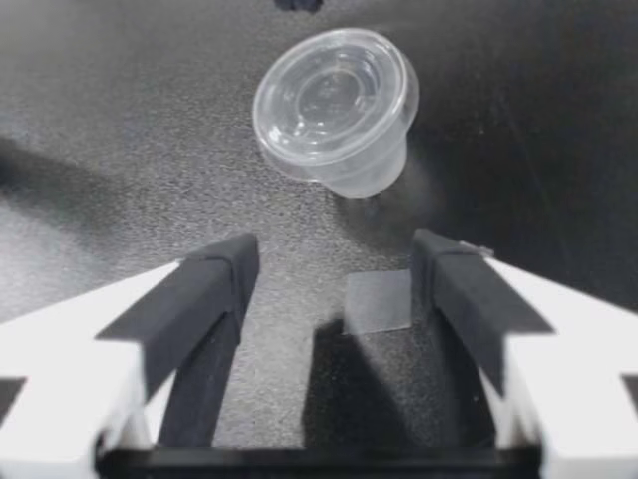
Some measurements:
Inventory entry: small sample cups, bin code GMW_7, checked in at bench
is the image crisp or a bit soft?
It's a bit soft and grainy, without much fine detail.
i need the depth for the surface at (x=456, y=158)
roughly 18.4 centimetres
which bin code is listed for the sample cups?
GMW_7
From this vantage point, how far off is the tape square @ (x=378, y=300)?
roughly 17.3 centimetres
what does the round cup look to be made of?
It looks like clear plastic.
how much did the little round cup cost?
The photo can't tell us what the cup cost.
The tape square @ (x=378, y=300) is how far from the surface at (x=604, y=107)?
roughly 8.2 centimetres
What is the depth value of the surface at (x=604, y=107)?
roughly 17.5 centimetres
